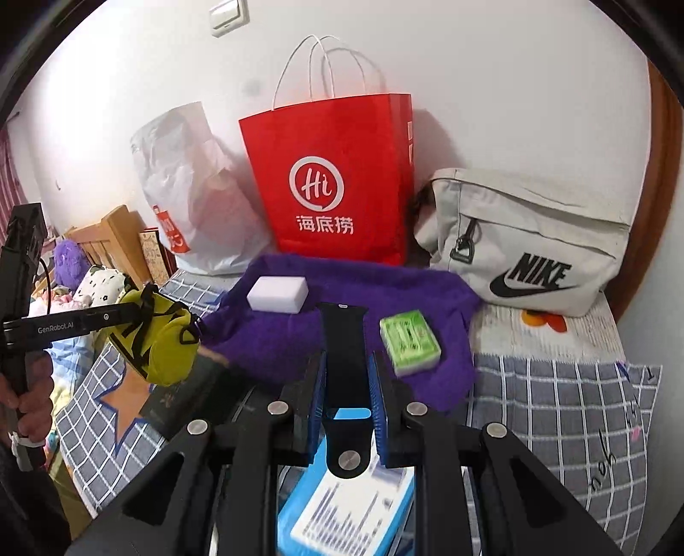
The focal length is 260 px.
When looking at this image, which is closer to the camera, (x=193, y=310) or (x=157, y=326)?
(x=157, y=326)

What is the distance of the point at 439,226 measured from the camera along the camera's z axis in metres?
0.343

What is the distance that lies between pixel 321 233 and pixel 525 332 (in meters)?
0.337

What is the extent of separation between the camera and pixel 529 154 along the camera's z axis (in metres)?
0.306

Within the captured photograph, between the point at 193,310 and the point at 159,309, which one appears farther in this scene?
the point at 193,310

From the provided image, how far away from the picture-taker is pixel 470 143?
1.101 ft

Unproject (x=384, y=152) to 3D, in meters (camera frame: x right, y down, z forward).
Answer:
(0.044, -0.166, 0.284)

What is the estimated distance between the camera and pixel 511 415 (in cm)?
22.1

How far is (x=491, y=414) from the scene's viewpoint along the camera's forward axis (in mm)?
227

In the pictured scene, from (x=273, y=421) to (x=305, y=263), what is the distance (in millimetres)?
358

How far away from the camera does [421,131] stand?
1.147 feet

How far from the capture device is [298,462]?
62 millimetres

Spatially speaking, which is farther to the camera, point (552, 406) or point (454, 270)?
point (454, 270)

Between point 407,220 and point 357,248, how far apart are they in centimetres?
8.6

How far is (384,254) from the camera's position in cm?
38.5

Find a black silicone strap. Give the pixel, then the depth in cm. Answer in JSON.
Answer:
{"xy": [147, 320], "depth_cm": 19.0}

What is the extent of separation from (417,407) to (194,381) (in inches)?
10.04

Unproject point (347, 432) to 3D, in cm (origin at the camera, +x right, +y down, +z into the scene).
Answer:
(0.0, 6.1, 10.2)
